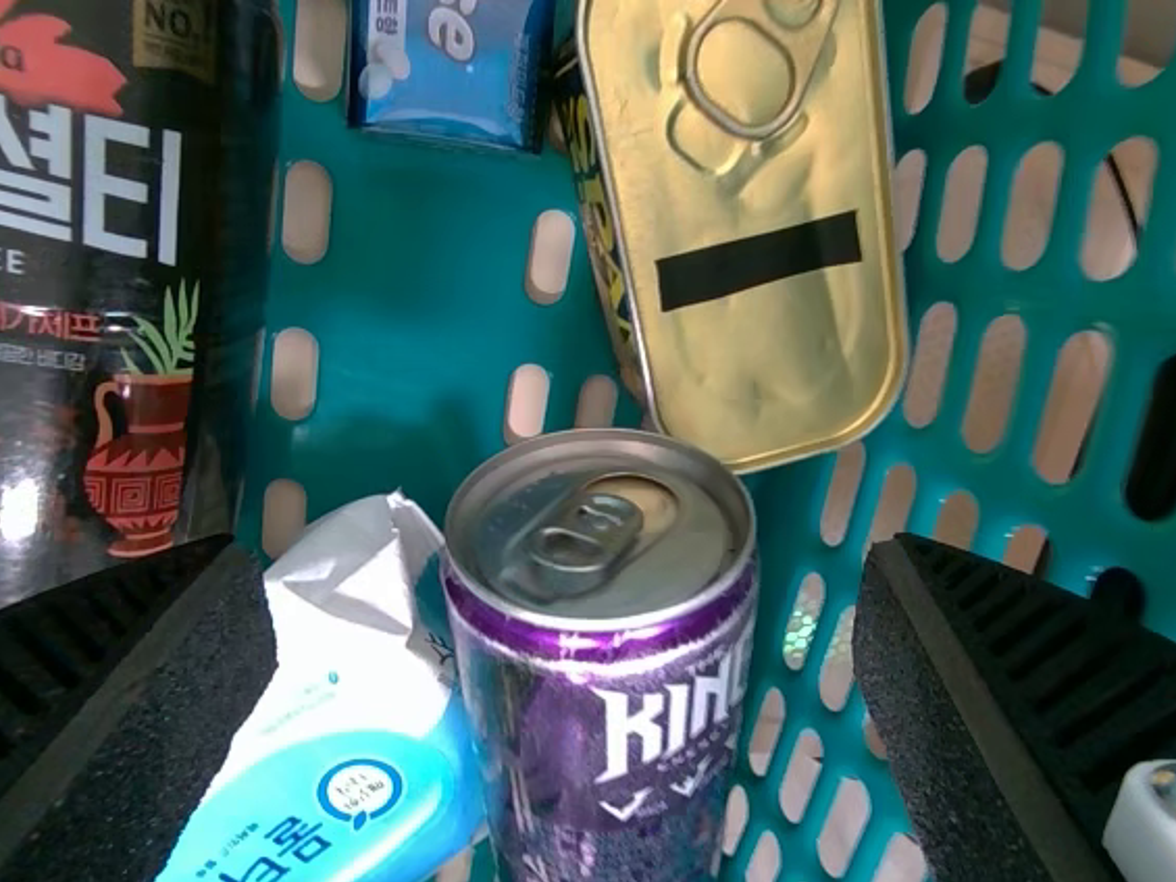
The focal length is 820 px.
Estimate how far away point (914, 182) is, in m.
0.17
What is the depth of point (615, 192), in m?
0.15
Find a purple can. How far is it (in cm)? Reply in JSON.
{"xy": [621, 814], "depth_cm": 14.7}
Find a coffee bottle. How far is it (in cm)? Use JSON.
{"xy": [92, 290], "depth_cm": 11.9}
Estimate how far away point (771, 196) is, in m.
0.15
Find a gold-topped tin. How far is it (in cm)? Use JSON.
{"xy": [764, 248], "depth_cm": 15.7}
